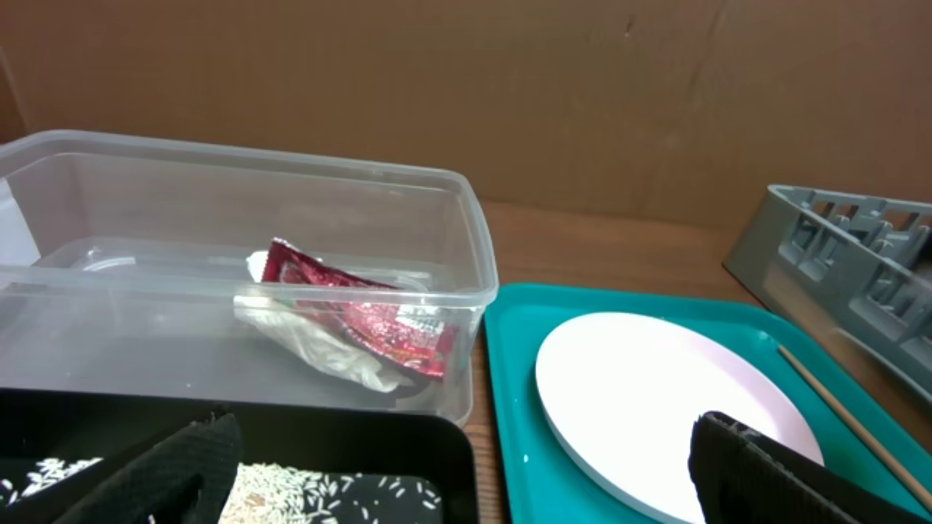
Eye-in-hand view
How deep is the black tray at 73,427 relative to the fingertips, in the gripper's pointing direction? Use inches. 4.1 inches
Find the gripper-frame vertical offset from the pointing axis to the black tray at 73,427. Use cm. 10.5 centimetres down
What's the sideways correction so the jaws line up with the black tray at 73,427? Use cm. 19.8 centimetres left
